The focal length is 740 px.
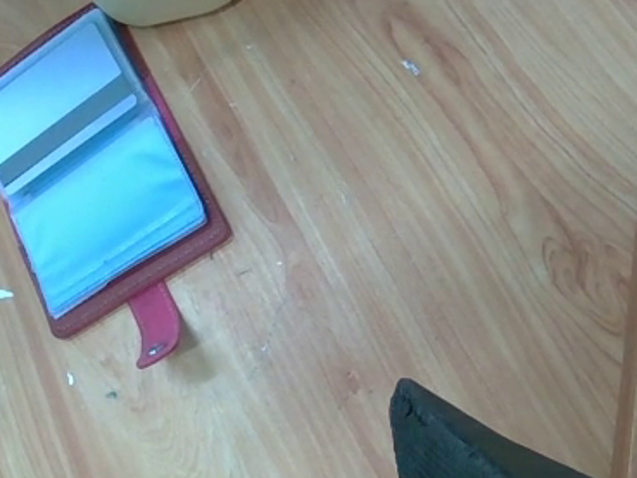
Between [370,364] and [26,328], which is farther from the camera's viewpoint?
[26,328]

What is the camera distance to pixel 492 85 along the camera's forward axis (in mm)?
340

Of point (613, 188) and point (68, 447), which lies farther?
point (68, 447)

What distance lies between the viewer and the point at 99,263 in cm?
35.4

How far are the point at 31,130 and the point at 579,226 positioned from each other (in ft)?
0.87

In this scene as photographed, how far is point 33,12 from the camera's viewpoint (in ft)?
1.36

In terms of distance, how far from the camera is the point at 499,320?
0.32 m

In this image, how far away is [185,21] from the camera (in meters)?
0.39

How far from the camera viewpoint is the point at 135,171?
0.36 metres

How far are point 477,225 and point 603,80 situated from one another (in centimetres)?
7.7

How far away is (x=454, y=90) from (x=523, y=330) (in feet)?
0.36

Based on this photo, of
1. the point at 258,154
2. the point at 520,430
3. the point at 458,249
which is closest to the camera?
the point at 520,430

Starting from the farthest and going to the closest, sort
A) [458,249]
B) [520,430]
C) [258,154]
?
[258,154] > [458,249] > [520,430]

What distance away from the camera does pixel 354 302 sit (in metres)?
0.33

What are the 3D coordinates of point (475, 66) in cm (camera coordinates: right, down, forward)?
(6.7, -7.4, 34.3)

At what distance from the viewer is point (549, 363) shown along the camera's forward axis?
0.31 metres

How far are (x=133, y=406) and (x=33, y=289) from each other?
0.09 m

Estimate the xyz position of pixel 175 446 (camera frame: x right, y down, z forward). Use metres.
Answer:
(-0.067, 0.096, 0.333)

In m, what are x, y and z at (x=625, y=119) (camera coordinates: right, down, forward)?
(0.121, -0.047, 0.323)

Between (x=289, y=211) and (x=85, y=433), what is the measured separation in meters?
0.15

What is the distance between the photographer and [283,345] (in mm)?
333

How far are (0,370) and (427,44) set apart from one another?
26.3cm

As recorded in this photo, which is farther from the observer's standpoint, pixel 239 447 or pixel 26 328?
pixel 26 328
